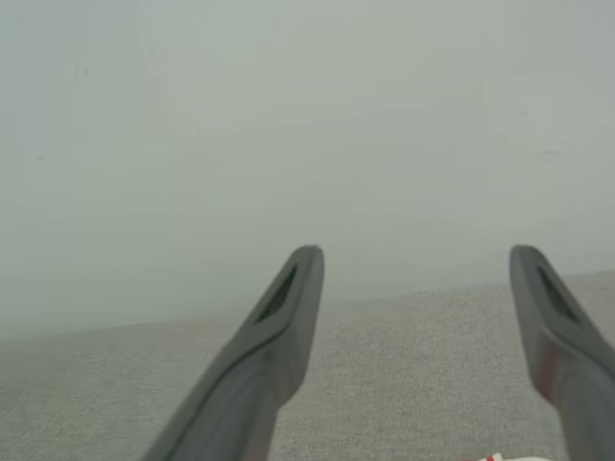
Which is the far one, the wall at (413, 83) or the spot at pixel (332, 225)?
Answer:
spot at pixel (332, 225)
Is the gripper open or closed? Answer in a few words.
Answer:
It is open
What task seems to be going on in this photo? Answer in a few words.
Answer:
Unclear; perhaps approaching a partly visible object
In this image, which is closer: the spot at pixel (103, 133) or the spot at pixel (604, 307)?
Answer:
spot at pixel (604, 307)
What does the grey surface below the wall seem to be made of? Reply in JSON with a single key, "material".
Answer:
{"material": "fabric or carpet"}
